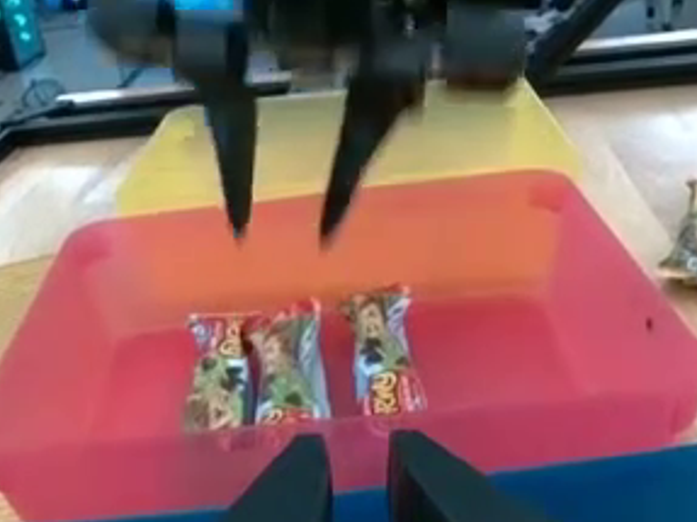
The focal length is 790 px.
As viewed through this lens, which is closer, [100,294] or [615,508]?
[615,508]

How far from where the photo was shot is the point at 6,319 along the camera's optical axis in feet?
1.540

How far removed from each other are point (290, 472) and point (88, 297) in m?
0.340

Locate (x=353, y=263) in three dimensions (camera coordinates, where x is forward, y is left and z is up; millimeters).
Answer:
(433, -1, -2)

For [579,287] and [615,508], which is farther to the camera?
[579,287]

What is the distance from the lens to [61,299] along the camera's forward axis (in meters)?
0.371

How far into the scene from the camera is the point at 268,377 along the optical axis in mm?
351

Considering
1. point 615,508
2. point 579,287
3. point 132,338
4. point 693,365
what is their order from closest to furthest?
point 615,508
point 693,365
point 579,287
point 132,338

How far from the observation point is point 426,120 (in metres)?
0.581

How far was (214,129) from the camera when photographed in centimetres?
33.9

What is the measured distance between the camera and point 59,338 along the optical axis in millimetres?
357

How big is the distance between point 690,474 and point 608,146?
0.435 meters

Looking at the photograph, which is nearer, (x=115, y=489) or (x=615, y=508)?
(x=615, y=508)

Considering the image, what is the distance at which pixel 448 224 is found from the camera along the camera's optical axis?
0.425 m

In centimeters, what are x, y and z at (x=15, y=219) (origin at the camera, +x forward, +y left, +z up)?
(62.0, 27.1, 3.4)

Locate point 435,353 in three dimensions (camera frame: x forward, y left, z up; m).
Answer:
(0.397, -0.042, -0.047)

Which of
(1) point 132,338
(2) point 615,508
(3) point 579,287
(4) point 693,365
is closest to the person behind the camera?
(2) point 615,508

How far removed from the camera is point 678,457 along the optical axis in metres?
0.229

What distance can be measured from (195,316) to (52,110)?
525 mm

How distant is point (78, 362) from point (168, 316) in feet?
0.248

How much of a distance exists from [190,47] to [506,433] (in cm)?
19.8

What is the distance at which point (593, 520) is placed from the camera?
9.12 inches

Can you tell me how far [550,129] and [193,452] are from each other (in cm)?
31.2
